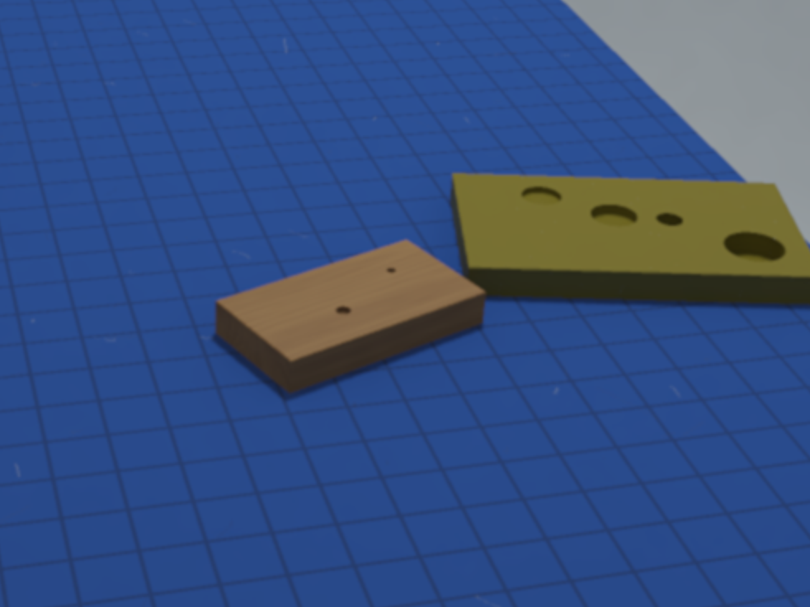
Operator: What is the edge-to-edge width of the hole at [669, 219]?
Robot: About 0.015 m.
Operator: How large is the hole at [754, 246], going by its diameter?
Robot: About 0.032 m.
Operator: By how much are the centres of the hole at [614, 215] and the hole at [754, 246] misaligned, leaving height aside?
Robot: About 0.076 m.
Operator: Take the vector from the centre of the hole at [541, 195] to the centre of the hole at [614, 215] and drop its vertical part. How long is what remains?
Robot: About 0.042 m.
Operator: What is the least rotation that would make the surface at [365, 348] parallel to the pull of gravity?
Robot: About 0°.
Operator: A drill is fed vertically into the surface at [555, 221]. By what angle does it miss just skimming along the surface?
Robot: About 90°.
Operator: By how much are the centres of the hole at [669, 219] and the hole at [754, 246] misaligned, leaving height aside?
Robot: About 0.048 m.
